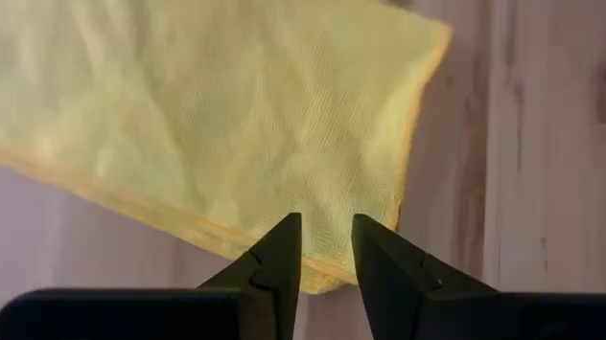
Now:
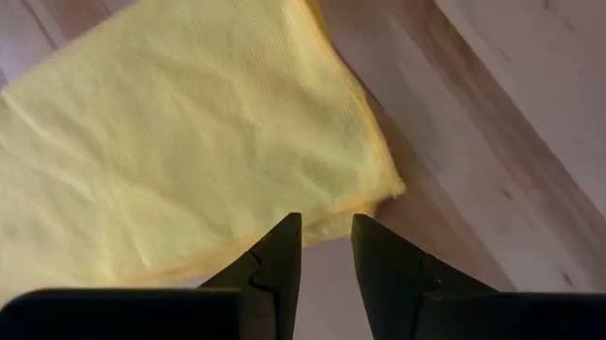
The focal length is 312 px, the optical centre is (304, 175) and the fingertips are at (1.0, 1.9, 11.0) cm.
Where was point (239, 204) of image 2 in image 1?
[233, 193]
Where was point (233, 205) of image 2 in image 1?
[228, 190]
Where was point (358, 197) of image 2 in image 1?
[332, 267]
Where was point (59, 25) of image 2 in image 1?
out of view
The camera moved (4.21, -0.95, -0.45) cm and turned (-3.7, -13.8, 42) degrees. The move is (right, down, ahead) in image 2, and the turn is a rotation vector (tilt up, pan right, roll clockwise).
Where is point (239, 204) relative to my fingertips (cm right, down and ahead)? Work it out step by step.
In image 1: (233, 193)
Lens distortion: small
Corrected for the turn = (233, 193) rotated by (3.7, 13.8, -42) degrees = (325, 190)
Disparity in x = 325 - 239 = 86 px
Pixels from centre = 325 - 304 = 21 px
Depth = (focal length * move right - pixels from centre * move ahead) / disparity = (312 * 4.21 - 21 * (-0.45)) / 86 = (1313.52 - (-9.45)) / 86 = 1322.97 / 86 = 15.4 cm
Right of the camera = (x - centre x) * depth / focal length = (239 - 304) * 15.4 / 312 = -3.2 cm
Down from the camera = (y - centre y) * depth / focal length = (204 - 175) * 15.4 / 312 = 1.4 cm
From the fingertips = (right, down, depth) - fingertips = (-3.2, 1.4, 15.4) - (1.0, 1.9, 11.0) = (-4.2, -0.5, 4.4) cm
Between the fingers? no
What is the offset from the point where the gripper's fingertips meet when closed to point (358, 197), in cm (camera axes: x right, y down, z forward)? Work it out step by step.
In image 1: (332, 267)
Lens distortion: small
Corrected for the turn = (332, 267) rotated by (3.7, 13.8, -42) degrees = (455, 181)
Disparity in x = 455 - 358 = 97 px
Pixels from centre = 455 - 304 = 151 px
Depth = (focal length * move right - pixels from centre * move ahead) / disparity = (312 * 4.21 - 151 * (-0.45)) / 97 = (1313.52 - (-67.95)) / 97 = 1381.47 / 97 = 14.2 cm
Right of the camera = (x - centre x) * depth / focal length = (358 - 304) * 14.2 / 312 = 2.5 cm
Down from the camera = (y - centre y) * depth / focal length = (197 - 175) * 14.2 / 312 = 1.0 cm
From the fingertips = (right, down, depth) - fingertips = (2.5, 1.0, 14.2) - (1.0, 1.9, 11.0) = (1.5, -0.9, 3.2) cm
Between the fingers? no
